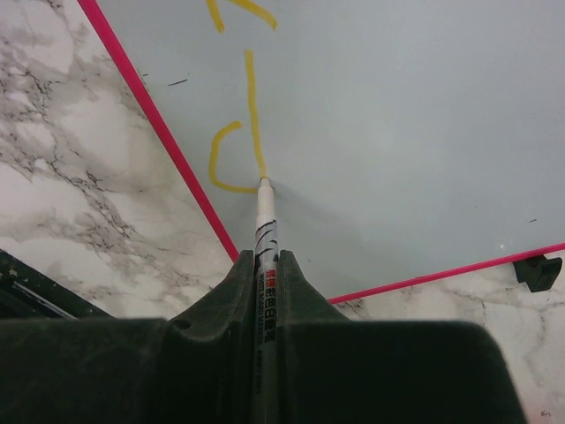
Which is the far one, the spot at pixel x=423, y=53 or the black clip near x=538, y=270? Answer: I'd go with the black clip near x=538, y=270.
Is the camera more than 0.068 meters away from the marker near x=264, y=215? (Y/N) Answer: Y
